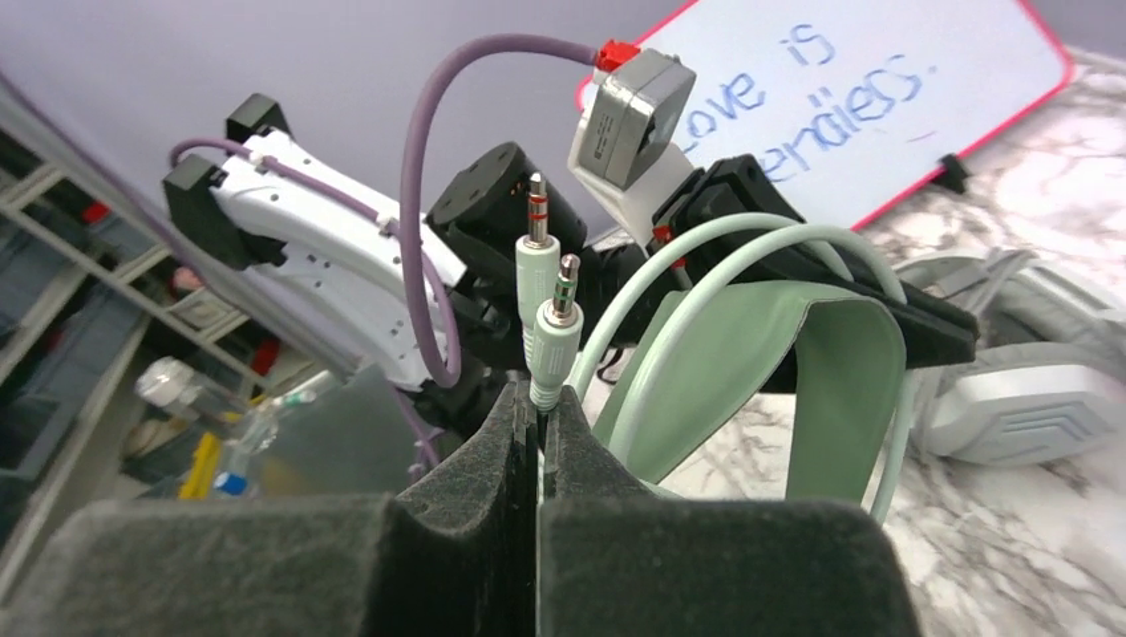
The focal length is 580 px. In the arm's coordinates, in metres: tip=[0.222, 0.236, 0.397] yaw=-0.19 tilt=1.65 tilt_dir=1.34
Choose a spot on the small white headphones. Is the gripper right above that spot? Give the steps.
Small white headphones: at (1019, 408)
Where the gripper would land: below the picture
Offset right in the picture ≈ 0.181 m
Offset up in the picture ≈ 0.125 m
Picture right, in the arm's axes = (cos(yaw), sin(yaw)) = (cos(-0.19), sin(-0.19)) = (0.982, -0.189)
Picture up, in the arm's axes = (-sin(yaw), cos(yaw)) = (0.189, 0.982)
Move = offset right × picture right + offset up × picture up = 0.181 × (0.982, -0.189) + 0.125 × (0.189, 0.982) = (0.201, 0.089) m
Target = tip + move = (0.222, 0.236) + (0.201, 0.089) = (0.423, 0.325) m
Distance to move = √(0.201² + 0.089²) = 0.220 m
Lined up (within 0.02 m)? 0.220 ≥ 0.02, so no
